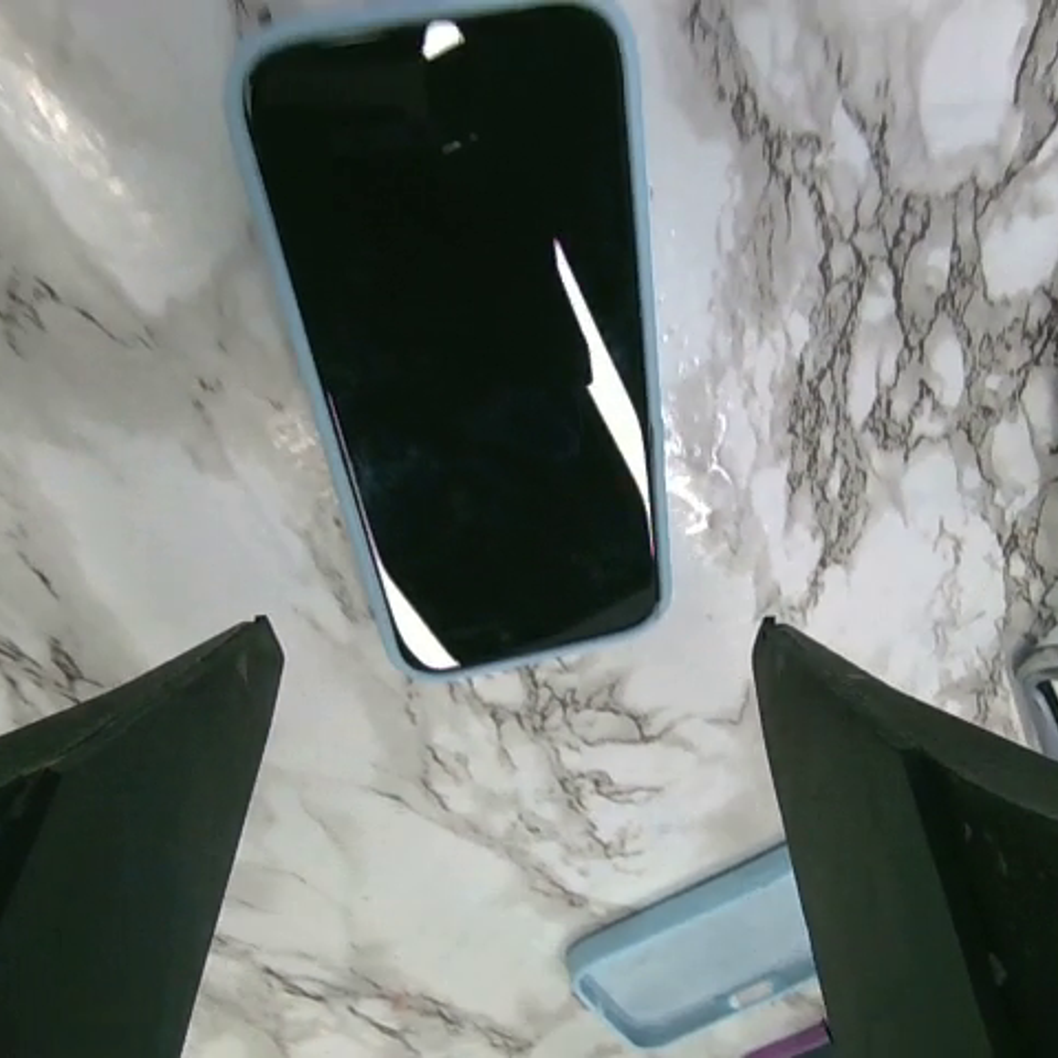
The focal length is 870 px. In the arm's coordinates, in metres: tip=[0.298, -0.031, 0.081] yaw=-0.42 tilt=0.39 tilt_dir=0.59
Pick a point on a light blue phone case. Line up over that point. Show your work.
Light blue phone case: pixel (287, 34)
Where the gripper would land: (469, 492)
Offset right in the image: about -0.026 m
Offset up in the image: about 0.092 m
Image right, in the arm's axes = (cos(yaw), sin(yaw)) = (cos(-0.42), sin(-0.42)) = (0.913, -0.408)
Image up, in the arm's axes = (-sin(yaw), cos(yaw)) = (0.408, 0.913)
Move = offset right * image right + offset up * image up = -0.026 * (0.913, -0.408) + 0.092 * (0.408, 0.913) = (0.014, 0.095) m
New position = tip + move = (0.298, -0.031) + (0.014, 0.095) = (0.312, 0.064) m
Length of the move = sqrt(0.014^2 + 0.095^2) = 0.096 m
Already lined up (within 0.02 m)? 0.096 >= 0.02, so no
